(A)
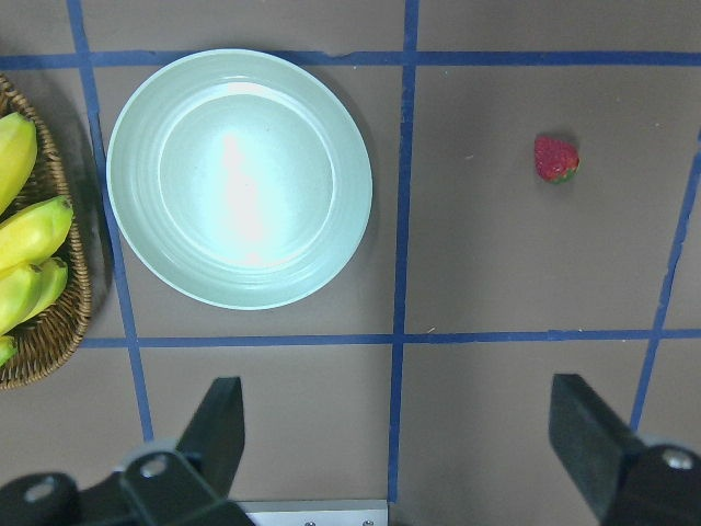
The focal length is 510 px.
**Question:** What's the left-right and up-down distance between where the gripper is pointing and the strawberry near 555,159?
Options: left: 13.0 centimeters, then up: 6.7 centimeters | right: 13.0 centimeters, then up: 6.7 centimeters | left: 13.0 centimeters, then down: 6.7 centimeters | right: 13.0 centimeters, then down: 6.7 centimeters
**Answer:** right: 13.0 centimeters, then up: 6.7 centimeters

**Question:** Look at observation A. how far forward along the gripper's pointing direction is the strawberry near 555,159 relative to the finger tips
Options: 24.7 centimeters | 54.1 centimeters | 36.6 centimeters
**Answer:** 24.7 centimeters

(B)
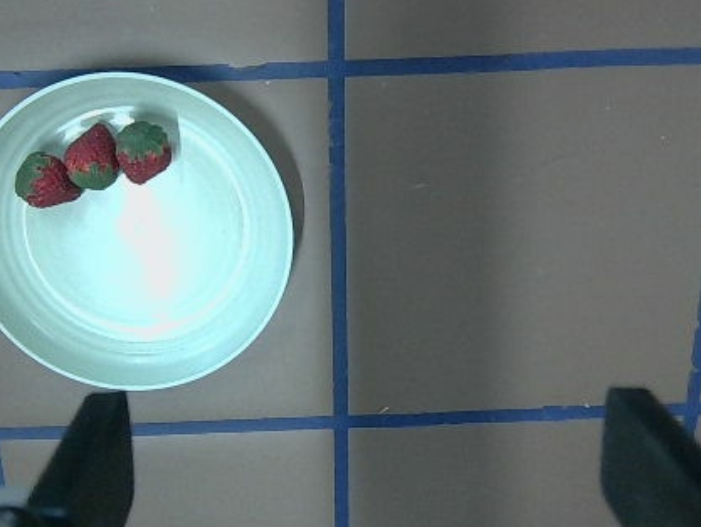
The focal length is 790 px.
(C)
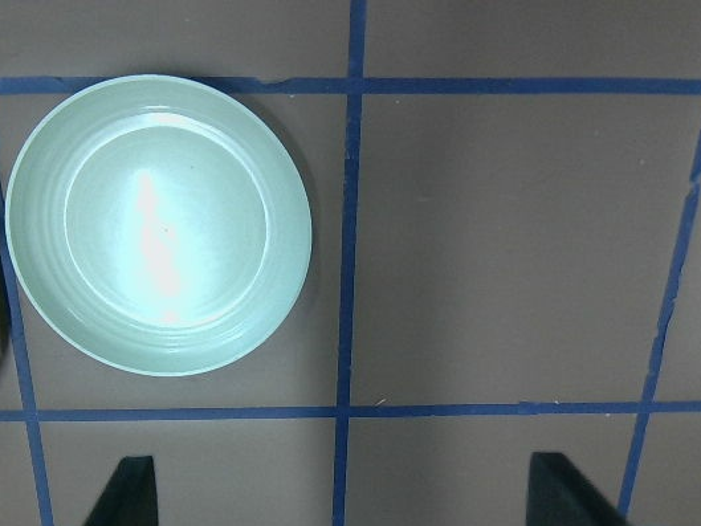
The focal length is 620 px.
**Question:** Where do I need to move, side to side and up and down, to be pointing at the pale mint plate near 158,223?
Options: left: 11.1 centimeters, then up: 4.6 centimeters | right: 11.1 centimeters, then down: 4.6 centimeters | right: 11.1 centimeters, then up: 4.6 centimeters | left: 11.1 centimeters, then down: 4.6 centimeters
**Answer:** left: 11.1 centimeters, then up: 4.6 centimeters

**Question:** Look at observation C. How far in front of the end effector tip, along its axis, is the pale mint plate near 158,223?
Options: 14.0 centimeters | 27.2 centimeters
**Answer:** 27.2 centimeters

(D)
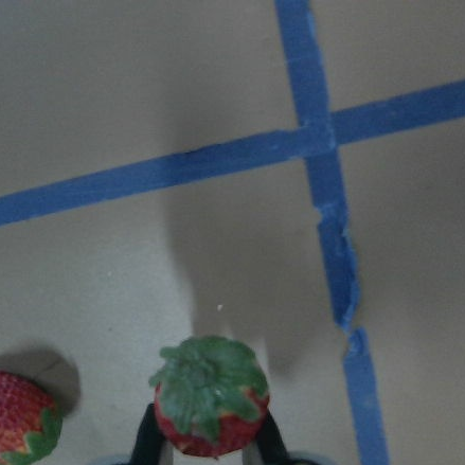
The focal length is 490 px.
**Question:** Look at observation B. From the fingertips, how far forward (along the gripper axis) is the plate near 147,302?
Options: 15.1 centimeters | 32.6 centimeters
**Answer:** 32.6 centimeters

